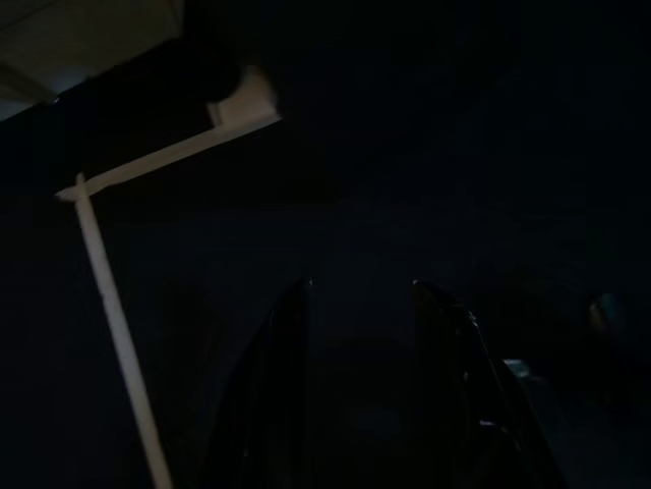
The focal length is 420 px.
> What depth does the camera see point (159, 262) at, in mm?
539
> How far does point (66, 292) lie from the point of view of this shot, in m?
0.559
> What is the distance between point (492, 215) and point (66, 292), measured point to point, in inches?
22.2
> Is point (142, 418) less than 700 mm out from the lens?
Yes.
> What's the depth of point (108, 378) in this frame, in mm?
542
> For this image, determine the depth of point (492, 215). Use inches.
19.0
